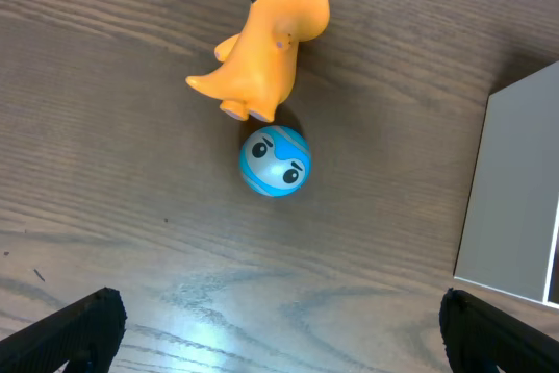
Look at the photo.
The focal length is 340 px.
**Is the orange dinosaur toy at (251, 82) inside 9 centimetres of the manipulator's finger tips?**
No.

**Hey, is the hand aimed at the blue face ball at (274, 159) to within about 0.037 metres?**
Yes.

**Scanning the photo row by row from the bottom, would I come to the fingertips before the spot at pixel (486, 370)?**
No.

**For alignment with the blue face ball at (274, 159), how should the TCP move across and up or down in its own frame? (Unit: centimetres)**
left by 0.3; down by 2.1

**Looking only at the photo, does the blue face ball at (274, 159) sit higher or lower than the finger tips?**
Higher.

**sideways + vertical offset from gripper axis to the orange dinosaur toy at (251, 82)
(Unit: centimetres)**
left by 2.0; up by 3.0

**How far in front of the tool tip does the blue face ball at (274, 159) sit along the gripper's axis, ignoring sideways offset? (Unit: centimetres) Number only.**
16.6

